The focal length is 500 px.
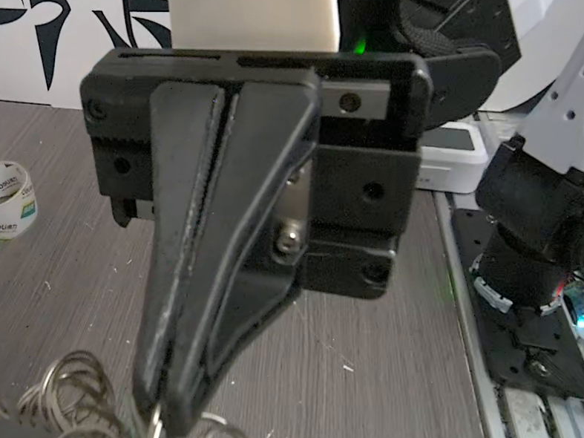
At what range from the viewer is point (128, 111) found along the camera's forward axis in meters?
0.146

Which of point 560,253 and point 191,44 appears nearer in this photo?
point 191,44

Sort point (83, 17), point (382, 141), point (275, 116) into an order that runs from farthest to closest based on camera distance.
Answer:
point (83, 17) > point (382, 141) > point (275, 116)

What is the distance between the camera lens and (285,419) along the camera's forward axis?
0.423 m

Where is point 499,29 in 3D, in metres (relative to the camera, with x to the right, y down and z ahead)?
(0.091, -0.083, 0.265)

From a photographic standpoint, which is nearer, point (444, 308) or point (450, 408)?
point (450, 408)

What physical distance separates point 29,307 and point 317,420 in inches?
11.12

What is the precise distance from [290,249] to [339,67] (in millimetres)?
51

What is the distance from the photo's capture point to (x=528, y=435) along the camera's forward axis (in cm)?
45.2

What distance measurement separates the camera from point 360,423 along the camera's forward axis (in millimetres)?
433

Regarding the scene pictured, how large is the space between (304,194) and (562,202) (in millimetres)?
362

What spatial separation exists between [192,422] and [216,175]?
5.4 cm

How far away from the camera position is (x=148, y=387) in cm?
9.4

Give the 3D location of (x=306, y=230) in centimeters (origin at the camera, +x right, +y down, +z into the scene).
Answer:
(0.3, 0.3, 15.3)

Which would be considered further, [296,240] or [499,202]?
[499,202]

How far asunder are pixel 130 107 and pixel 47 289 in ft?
1.305

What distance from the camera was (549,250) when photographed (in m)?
0.468

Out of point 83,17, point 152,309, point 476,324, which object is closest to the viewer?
point 152,309

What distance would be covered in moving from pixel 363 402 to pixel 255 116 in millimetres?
360

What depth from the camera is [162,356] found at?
9.8 cm

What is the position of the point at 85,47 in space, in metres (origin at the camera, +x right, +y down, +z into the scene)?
(-0.321, -0.256, 0.726)

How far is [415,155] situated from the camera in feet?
0.524

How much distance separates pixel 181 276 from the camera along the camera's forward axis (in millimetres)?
107
